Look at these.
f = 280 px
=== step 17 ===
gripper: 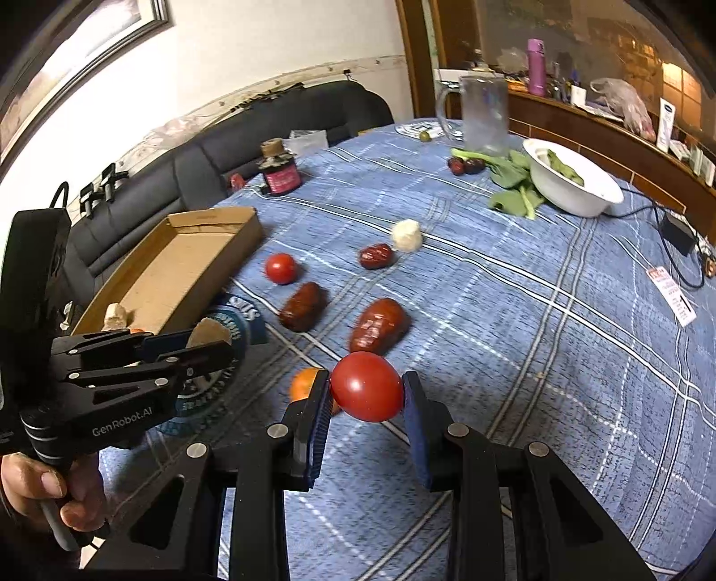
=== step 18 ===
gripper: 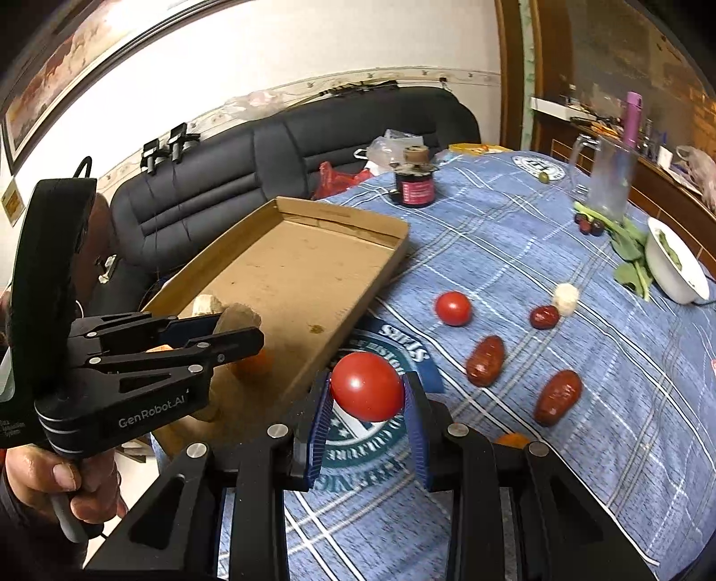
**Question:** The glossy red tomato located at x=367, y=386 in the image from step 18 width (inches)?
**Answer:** Roughly 1.3 in.

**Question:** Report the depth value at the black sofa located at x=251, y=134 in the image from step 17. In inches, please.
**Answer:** Roughly 37.2 in.

